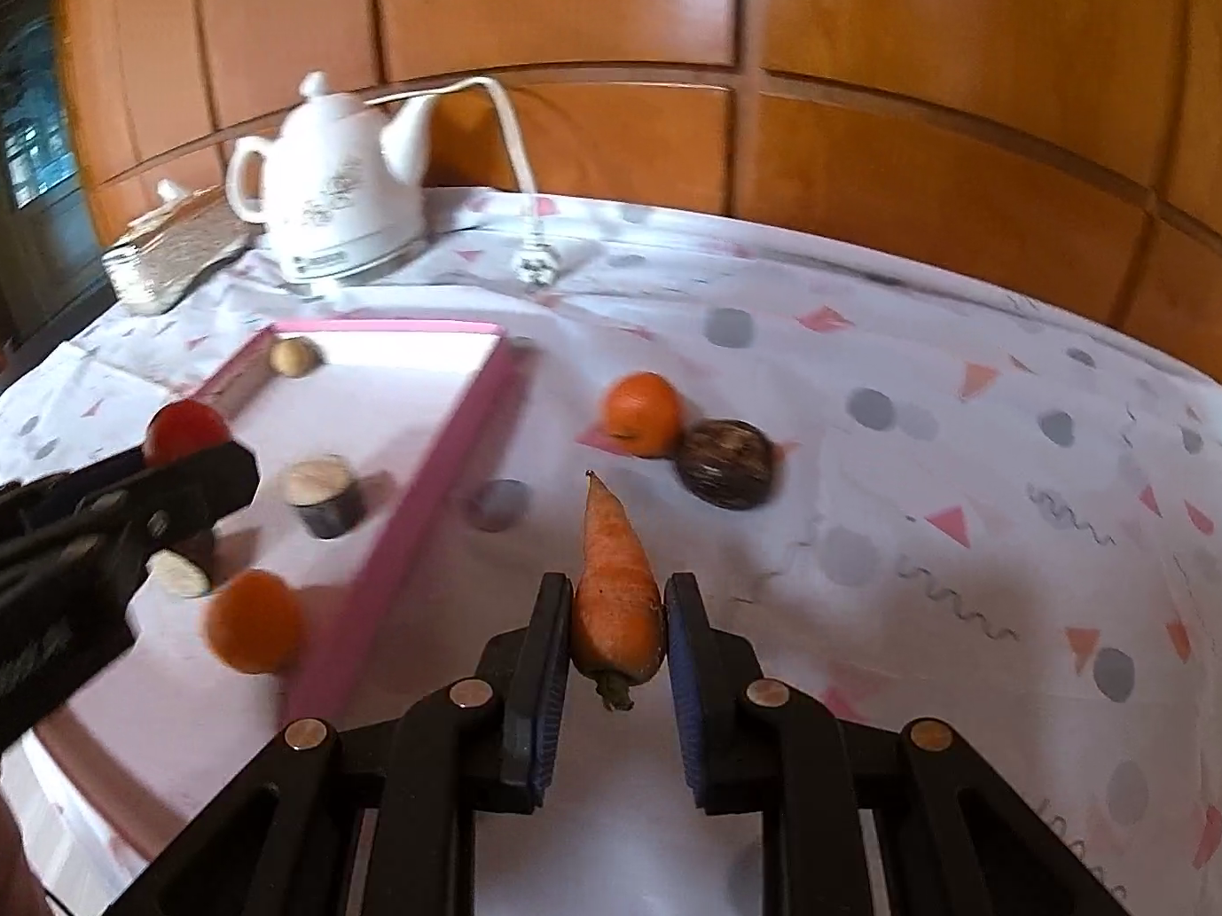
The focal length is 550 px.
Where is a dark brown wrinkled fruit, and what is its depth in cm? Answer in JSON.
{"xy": [724, 461], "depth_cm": 23.0}
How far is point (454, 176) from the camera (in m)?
0.503
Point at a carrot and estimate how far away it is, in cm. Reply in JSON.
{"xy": [616, 622], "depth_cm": 10.4}
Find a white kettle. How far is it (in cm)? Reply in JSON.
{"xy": [340, 185], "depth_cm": 36.4}
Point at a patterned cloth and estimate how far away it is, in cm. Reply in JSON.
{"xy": [1025, 529], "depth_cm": 22.2}
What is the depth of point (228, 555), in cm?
20.6
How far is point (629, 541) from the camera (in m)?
0.123
